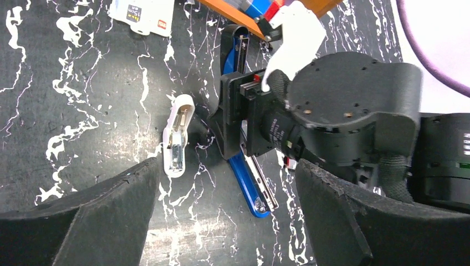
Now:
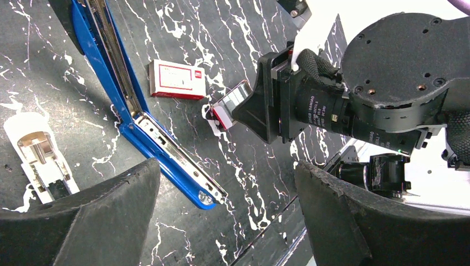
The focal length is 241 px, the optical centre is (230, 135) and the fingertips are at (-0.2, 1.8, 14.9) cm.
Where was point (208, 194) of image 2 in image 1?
[263, 201]
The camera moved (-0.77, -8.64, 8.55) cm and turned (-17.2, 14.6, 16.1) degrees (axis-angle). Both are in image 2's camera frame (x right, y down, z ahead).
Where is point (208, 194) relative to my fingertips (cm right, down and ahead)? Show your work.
Match in image 1: (263, 201)
Lens distortion: small
Corrected for the turn = (263, 201) rotated by (17.2, -14.6, -16.1) degrees = (208, 125)
Disparity in y = 125 - 194 = -69 px
Pixels from centre = 125 - 135 = -10 px
Depth = (focal length × move down - pixels from centre × move ahead) / disparity = (241 × (-8.64) - (-10) × 8.55) / (-69) = (-2082.24 - (-85.5)) / (-69) = -1996.74 / (-69) = 28.9 cm
Right of the camera = (x - centre x) × depth / focal length = (208 - 230) × 28.9 / 241 = -2.6 cm
Down from the camera = (y - centre y) × depth / focal length = (194 - 135) × 28.9 / 241 = 7.1 cm
From the fingertips = (right, down, depth) - fingertips = (-2.6, 7.1, 28.9) - (-0.2, 1.8, 14.9) = (-2.4, 5.3, 14.0) cm
Between the fingers? no
